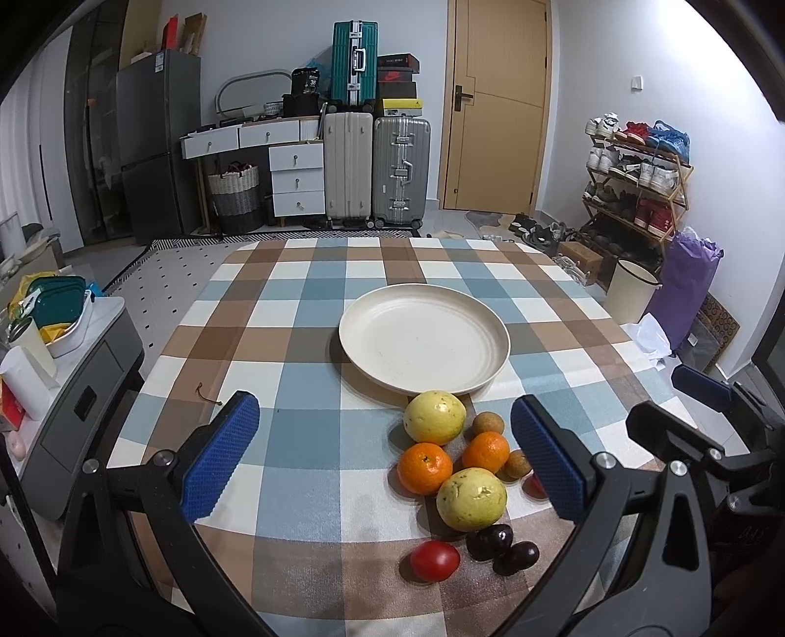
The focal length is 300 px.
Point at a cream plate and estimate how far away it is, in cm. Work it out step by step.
Position in the image: (412, 337)
Edges: (340, 340), (509, 337)
Size in pixels = √((509 - 340)² + (340 - 337)²) = 169 px
Real size ≈ 19.6 cm
Distance from the camera = focal length · real size / size in pixels = 300 · 19.6 / 169 = 34.8 cm
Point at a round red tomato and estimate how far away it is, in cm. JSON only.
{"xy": [434, 560], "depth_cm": 13.7}
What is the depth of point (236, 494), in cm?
18.7
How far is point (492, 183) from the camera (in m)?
2.279
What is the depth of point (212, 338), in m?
0.342
